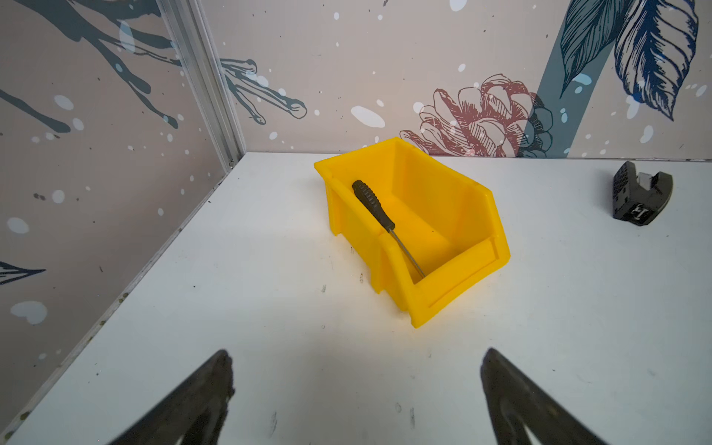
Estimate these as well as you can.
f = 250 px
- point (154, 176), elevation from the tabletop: 3.5cm.
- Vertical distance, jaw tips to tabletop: 12.0cm.
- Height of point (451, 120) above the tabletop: 4.1cm.
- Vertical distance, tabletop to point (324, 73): 11.4cm.
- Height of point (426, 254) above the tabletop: 0.0cm.
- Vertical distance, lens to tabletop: 22.0cm.
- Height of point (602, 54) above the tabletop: 13.4cm.
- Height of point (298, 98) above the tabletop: 7.7cm.
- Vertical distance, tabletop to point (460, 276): 3.4cm.
